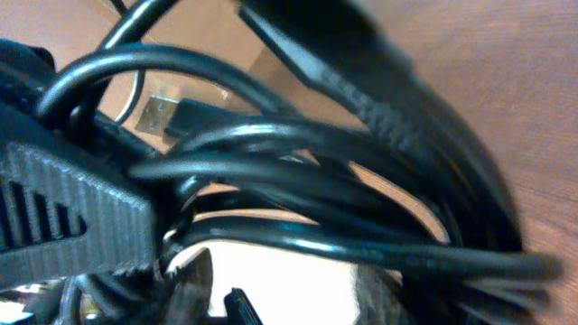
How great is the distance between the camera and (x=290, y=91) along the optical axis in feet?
1.883

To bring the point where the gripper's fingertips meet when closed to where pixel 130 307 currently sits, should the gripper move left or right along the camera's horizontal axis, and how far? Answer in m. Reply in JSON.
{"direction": "left", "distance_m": 0.044}

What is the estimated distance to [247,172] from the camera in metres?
0.062

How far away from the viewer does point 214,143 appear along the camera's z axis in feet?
0.211

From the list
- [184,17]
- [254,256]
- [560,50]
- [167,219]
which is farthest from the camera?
[184,17]

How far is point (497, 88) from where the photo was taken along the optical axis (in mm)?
269

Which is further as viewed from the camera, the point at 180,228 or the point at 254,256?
the point at 254,256

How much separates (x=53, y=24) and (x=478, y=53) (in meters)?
0.787

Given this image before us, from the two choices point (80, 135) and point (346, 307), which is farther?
point (346, 307)

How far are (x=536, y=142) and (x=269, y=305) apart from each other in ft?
0.995

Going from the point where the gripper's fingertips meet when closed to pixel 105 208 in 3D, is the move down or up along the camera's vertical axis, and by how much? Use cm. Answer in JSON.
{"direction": "up", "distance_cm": 2.6}

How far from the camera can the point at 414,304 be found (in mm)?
62

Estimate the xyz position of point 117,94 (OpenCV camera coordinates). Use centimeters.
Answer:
(-40.8, -16.2, 70.4)

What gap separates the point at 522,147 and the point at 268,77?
0.554 meters

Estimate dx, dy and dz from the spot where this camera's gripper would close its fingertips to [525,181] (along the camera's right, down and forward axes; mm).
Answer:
(179, -19, 122)

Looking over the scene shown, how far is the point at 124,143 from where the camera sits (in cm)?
7.2

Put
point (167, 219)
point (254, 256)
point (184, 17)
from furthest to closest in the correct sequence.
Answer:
point (184, 17), point (254, 256), point (167, 219)

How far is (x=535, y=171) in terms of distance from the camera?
216 mm

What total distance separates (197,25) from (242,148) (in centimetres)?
79.0

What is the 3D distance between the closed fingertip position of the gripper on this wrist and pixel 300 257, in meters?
0.259

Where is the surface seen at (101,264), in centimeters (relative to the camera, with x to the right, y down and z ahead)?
(-4.0, 2.2, 6.2)

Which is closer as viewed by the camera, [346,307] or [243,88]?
[243,88]

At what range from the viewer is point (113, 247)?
61 millimetres

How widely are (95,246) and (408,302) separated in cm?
6.7

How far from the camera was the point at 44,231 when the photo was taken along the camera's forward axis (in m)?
0.061

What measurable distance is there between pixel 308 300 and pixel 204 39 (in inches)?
27.08

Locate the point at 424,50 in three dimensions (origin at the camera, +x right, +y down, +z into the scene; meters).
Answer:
(0.172, -0.138, 0.362)
